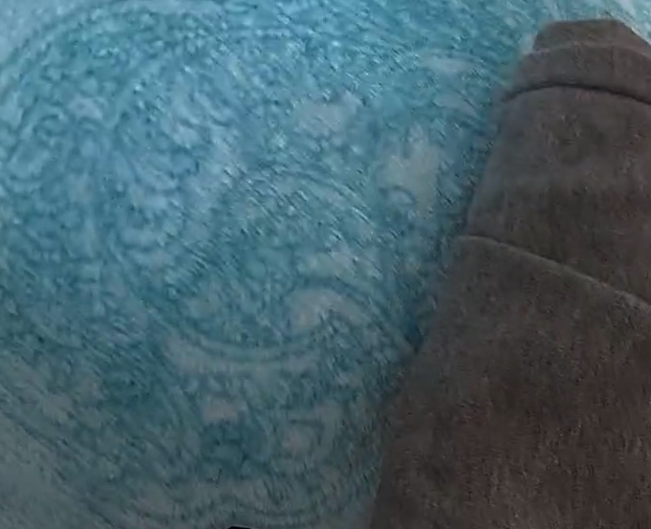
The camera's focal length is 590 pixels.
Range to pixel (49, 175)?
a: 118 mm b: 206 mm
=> a
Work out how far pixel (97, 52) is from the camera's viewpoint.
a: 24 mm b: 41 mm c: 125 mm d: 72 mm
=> c
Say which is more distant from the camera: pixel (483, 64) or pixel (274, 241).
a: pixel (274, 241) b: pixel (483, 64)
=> b
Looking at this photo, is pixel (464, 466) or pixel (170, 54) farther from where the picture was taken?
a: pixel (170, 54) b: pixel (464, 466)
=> a
